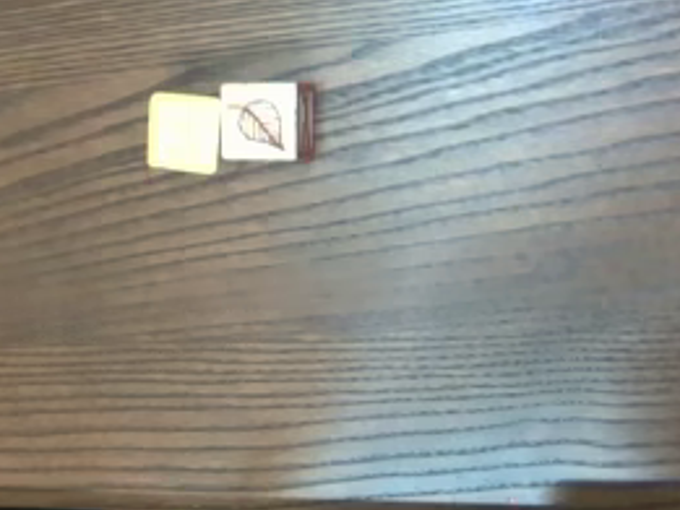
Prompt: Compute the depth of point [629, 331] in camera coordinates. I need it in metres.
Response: 0.338 metres

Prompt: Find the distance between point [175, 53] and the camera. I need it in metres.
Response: 0.360 metres

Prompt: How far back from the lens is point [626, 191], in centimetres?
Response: 33.0 centimetres

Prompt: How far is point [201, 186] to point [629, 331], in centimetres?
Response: 18.4 centimetres

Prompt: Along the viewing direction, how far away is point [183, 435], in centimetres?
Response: 38.7 centimetres

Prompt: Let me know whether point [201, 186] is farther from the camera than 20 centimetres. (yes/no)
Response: yes

